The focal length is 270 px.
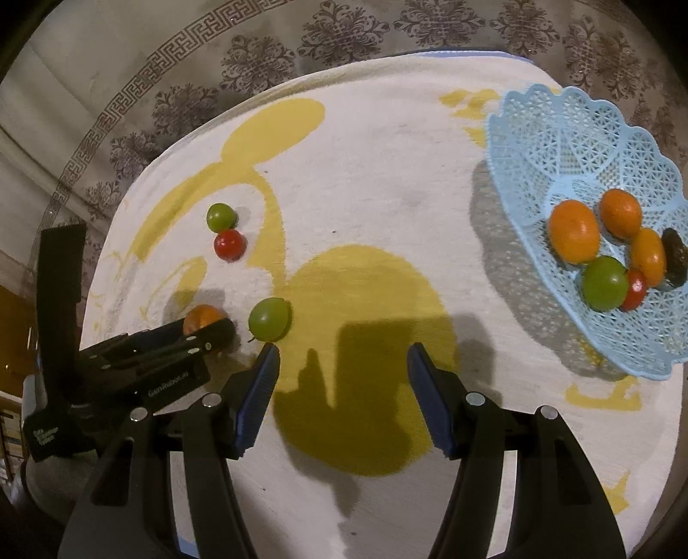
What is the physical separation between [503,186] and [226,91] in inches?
18.45

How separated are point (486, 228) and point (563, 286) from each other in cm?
6.5

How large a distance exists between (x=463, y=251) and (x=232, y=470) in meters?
0.239

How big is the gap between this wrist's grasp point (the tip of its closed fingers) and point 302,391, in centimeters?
6.0

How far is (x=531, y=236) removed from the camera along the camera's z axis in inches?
4.87

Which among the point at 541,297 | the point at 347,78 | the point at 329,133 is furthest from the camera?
the point at 347,78

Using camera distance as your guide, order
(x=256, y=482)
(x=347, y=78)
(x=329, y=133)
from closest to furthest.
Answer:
(x=256, y=482) < (x=329, y=133) < (x=347, y=78)

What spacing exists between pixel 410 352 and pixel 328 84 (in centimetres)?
34.5

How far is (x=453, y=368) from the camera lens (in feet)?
0.455

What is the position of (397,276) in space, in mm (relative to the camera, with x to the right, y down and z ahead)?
(37, -4, 170)

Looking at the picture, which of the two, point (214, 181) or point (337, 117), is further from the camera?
point (214, 181)

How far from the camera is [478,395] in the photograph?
7.4cm

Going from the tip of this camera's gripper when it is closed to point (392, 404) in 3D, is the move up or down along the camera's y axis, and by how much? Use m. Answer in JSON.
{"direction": "down", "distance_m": 0.037}

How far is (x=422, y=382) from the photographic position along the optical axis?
0.316 feet

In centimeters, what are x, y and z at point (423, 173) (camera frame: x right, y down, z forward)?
(6.4, -8.5, 18.7)

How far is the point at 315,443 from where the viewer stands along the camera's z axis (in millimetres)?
151

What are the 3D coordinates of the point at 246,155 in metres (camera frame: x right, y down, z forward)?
(-0.113, -0.152, 0.277)

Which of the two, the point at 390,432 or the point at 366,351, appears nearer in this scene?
the point at 390,432

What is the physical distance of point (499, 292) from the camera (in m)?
0.141

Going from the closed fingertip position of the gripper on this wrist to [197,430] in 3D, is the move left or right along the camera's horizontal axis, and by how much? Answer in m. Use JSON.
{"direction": "left", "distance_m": 0.043}

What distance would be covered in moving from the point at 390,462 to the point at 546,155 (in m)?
0.245

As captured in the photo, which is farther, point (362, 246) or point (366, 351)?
point (362, 246)

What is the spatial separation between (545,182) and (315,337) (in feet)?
0.678

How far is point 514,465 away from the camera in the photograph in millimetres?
102

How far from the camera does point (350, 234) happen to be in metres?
0.194

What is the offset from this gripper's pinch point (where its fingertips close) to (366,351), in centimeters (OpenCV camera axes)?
(1.5, 0.7, 3.3)

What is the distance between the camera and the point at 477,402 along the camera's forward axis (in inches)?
2.81
